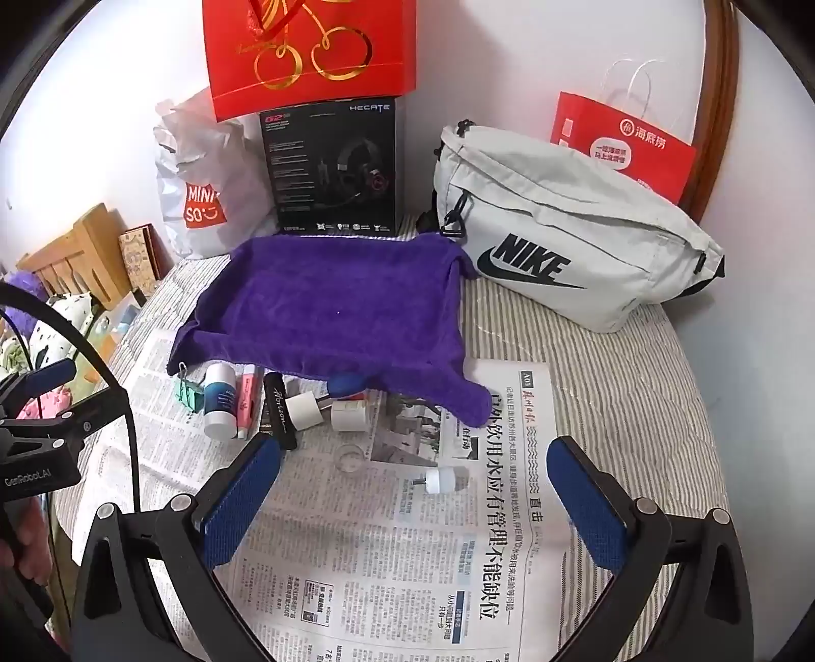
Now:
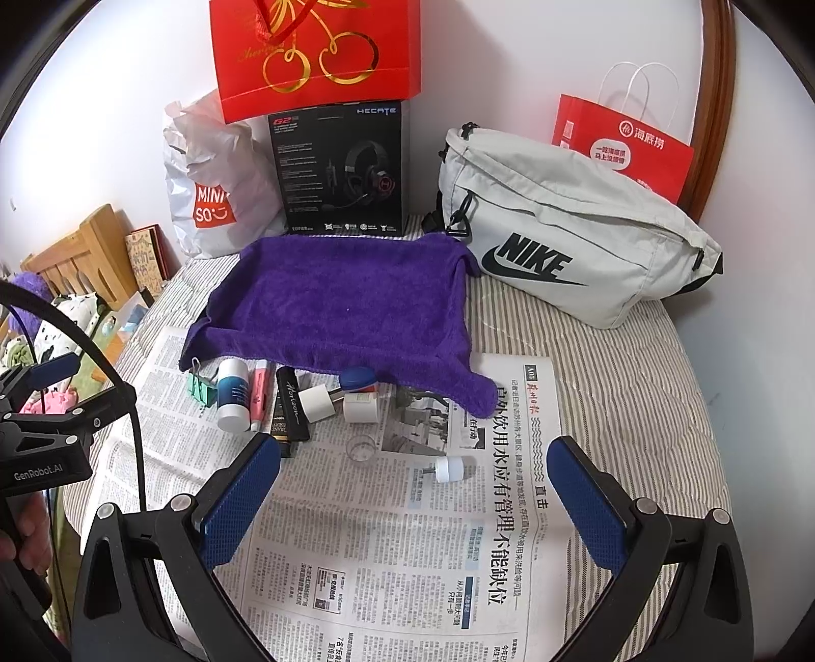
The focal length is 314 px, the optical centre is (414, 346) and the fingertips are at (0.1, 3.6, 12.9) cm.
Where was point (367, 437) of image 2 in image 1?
[355, 447]
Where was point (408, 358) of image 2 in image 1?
[399, 364]
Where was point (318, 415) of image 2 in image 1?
[306, 423]
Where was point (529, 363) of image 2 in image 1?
[525, 369]
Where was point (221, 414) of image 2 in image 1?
[208, 421]
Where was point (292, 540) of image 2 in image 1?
[279, 552]
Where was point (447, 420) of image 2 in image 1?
[439, 429]
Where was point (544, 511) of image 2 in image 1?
[539, 523]
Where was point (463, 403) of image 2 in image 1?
[456, 411]
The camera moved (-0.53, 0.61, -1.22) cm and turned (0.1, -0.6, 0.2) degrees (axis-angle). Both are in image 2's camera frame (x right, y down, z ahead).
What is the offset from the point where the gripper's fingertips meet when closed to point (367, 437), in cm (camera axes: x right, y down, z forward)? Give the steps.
Match in image 1: (355, 447)
Lens distortion: too large to triangulate
Estimated depth: about 28.4 cm
Right of the camera: about -4.4 cm
Down from the camera: about 8.6 cm
From the fingertips = (right, down, depth) - fingertips = (-4.4, 8.6, 28.4) - (0.1, 3.6, 12.9) = (-4.5, 5.0, 15.5) cm
Between the fingers? no
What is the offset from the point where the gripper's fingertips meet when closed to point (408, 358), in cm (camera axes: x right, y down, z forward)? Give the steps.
Match in image 1: (399, 364)
Lens distortion: small
Corrected for the turn = (399, 364) rotated by (-0.1, 0.6, -0.2) degrees = (402, 365)
Shift in y = 365 - 358 = 7 px, too small to triangulate
Estimated depth: about 29.8 cm
Right of the camera = (x - centre x) * depth / focal length = (408 - 414) * 29.8 / 314 = -0.6 cm
Down from the camera = (y - centre y) * depth / focal length = (358 - 346) * 29.8 / 314 = 1.1 cm
From the fingertips = (right, down, depth) - fingertips = (-0.6, 1.1, 29.8) - (0.1, 3.6, 12.9) = (-0.7, -2.5, 16.9) cm
Between the fingers? no
